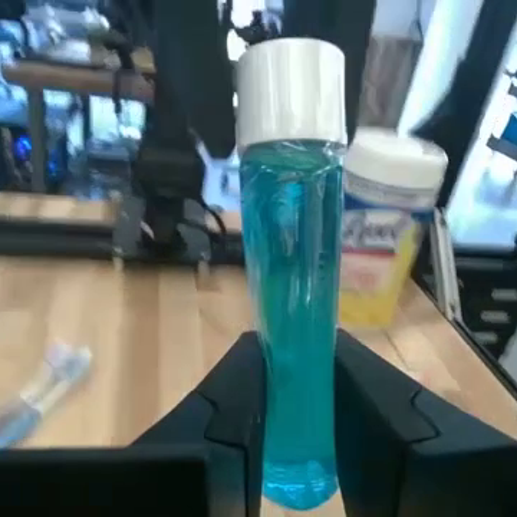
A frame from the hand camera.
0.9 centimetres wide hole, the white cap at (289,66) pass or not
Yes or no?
no
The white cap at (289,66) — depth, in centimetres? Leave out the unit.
9.0
